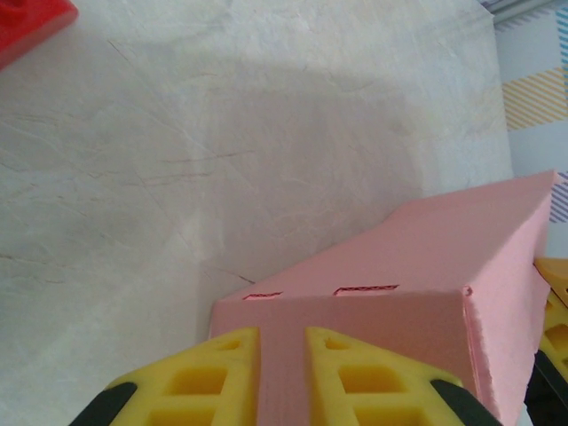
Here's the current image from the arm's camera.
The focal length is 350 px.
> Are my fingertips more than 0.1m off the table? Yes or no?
no
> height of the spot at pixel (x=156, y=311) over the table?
0.000m
